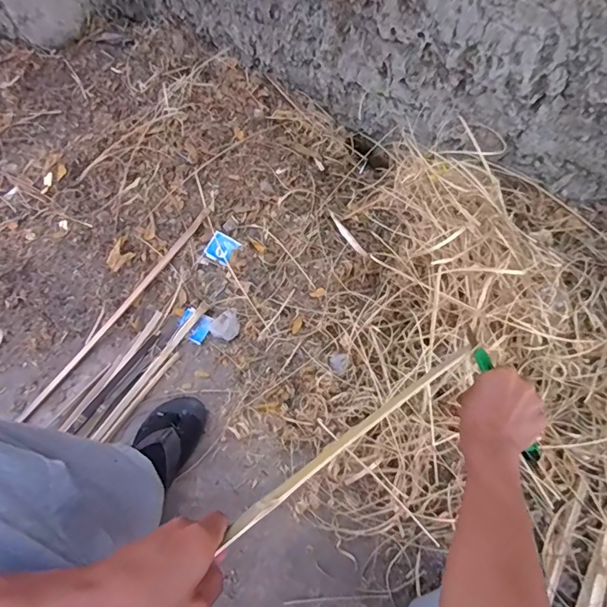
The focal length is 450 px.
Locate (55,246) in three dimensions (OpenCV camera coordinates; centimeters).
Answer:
(-53.0, -12.2, 96.5)

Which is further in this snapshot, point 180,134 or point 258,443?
point 180,134

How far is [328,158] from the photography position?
101.9 centimetres

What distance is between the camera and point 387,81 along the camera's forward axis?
92.6 cm

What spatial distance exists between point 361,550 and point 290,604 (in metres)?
0.138

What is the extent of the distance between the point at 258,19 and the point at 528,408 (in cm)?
90.9

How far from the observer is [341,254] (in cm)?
91.0

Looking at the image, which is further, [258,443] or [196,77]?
[196,77]

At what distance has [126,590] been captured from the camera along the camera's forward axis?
0.988 ft

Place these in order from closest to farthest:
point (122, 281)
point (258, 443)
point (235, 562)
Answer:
1. point (235, 562)
2. point (258, 443)
3. point (122, 281)

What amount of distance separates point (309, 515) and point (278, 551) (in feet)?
0.247

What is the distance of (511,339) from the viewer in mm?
807

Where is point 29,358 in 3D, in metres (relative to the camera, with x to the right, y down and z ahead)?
(-0.533, 0.106, 0.881)

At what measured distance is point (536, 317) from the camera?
0.778 metres

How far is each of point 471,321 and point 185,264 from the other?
0.571 meters

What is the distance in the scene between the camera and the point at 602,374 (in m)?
0.801

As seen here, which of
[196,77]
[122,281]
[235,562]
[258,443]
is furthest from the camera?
[196,77]

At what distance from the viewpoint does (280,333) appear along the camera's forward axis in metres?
0.894

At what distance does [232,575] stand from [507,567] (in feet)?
1.664

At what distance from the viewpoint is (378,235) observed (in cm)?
96.0

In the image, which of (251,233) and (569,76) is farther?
(251,233)

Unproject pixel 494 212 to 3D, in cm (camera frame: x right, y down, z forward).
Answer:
(35.5, -16.9, 84.2)

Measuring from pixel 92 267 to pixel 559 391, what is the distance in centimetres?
93.2
